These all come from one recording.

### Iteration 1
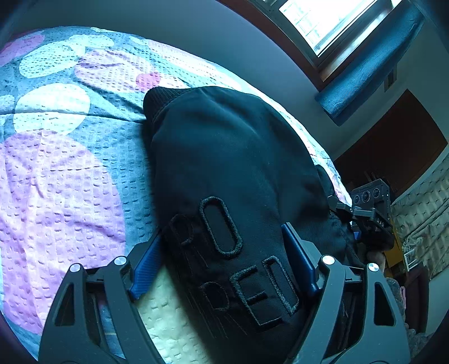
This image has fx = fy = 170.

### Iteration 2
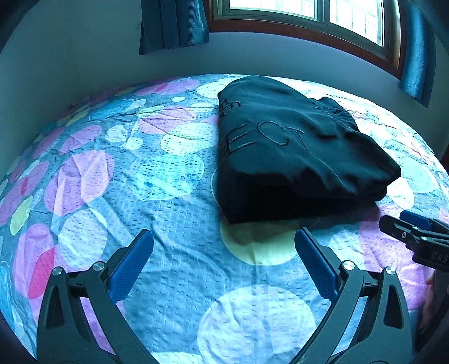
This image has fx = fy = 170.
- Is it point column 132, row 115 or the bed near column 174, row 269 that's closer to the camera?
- The bed near column 174, row 269 is the nearer one.
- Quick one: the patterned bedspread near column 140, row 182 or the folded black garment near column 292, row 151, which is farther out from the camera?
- The patterned bedspread.
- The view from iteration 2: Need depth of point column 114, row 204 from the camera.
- Its depth is about 7.2 inches.
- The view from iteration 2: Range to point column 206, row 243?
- Around 6.0 inches.
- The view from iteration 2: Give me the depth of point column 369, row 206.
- I'd estimate 6.8 inches.
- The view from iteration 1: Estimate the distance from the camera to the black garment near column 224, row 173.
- The black garment near column 224, row 173 sits about 3.7 inches away.
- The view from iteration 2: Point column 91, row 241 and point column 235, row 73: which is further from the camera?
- The more distant is point column 235, row 73.
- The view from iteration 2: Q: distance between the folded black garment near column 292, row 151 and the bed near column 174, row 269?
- Best guess: 5.8 inches.
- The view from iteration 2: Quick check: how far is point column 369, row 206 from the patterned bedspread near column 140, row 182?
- 12.3 inches or so.
